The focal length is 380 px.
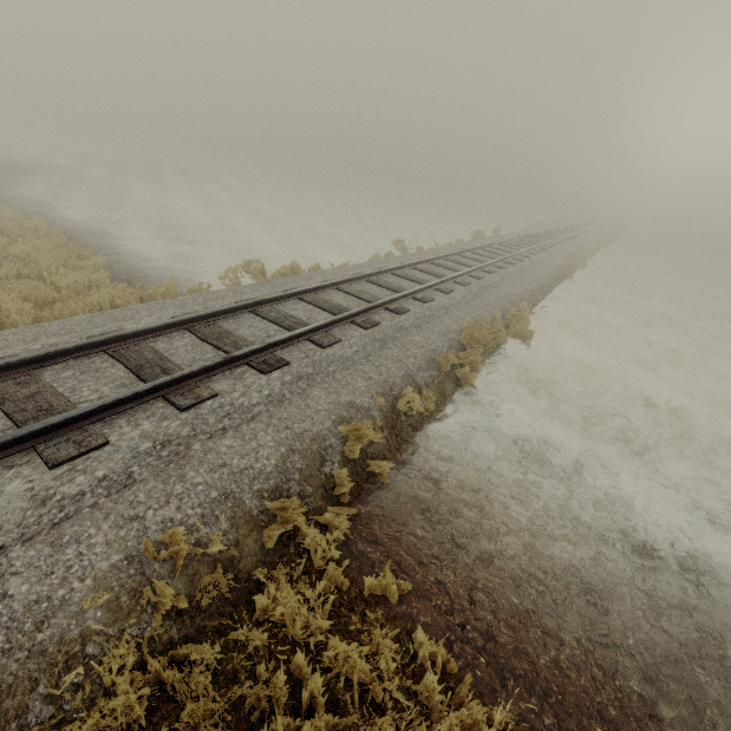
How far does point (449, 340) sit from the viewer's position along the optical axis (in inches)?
345

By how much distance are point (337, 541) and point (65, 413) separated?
336cm

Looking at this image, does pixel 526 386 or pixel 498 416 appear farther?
pixel 526 386

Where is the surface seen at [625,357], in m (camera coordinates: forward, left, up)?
(12.50, -8.54, 0.27)

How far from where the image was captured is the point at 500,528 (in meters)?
5.07

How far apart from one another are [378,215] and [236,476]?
30946 millimetres

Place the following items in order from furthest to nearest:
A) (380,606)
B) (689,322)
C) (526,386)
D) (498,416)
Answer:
(689,322) → (526,386) → (498,416) → (380,606)

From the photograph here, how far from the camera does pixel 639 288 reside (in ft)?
76.5

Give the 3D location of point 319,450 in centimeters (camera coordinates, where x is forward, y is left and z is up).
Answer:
(502, 62, -113)

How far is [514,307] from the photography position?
1193 cm

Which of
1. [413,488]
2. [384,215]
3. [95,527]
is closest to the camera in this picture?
[95,527]

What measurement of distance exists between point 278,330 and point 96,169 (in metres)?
27.0

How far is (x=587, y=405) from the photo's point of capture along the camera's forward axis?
8.86m

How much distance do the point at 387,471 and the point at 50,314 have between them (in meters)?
7.04

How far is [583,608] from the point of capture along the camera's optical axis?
169 inches

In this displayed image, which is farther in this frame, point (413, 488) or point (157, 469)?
point (413, 488)

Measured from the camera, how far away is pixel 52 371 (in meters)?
5.10

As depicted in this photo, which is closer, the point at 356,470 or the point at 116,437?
the point at 116,437

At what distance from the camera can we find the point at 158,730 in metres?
2.81

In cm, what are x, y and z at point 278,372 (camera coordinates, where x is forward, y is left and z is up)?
(602, 140, -11)

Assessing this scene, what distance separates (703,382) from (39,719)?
51.7ft

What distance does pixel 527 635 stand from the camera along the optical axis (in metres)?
3.90
